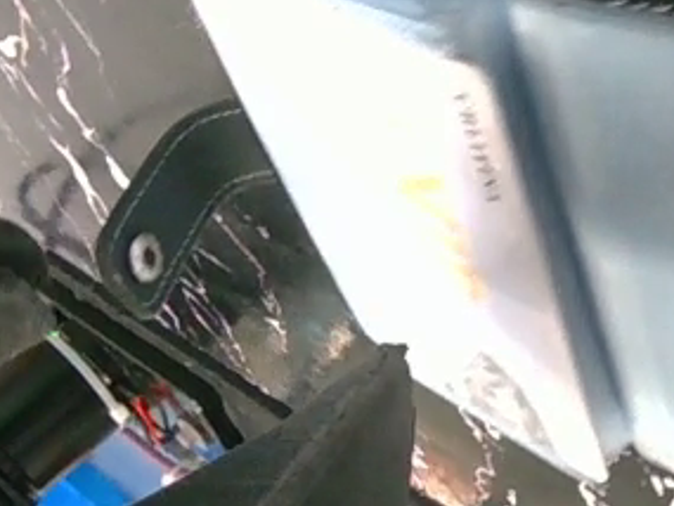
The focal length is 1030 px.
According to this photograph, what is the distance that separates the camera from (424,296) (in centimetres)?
18.3

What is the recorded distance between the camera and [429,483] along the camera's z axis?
0.308 m

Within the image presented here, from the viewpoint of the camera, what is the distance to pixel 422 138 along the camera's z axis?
0.489 feet

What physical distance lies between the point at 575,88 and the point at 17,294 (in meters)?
0.099

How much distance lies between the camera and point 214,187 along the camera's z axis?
235 mm

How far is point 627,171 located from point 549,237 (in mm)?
19

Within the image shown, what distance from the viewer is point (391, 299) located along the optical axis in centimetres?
19.8

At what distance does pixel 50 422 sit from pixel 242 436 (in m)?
0.090

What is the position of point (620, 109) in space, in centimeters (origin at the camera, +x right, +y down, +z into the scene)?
(3.5, -1.8, 12.2)

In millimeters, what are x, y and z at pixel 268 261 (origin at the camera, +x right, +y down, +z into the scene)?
(-16, 2, 279)

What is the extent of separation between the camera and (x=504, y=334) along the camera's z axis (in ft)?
0.551

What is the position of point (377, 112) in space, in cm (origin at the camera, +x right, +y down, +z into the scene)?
(0.7, -2.1, 15.6)

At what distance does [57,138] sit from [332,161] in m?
0.181

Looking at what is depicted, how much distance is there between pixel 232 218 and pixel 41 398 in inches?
9.79

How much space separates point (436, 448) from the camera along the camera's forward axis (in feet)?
0.925

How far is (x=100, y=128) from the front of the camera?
0.304 meters

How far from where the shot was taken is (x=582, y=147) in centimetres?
13.2
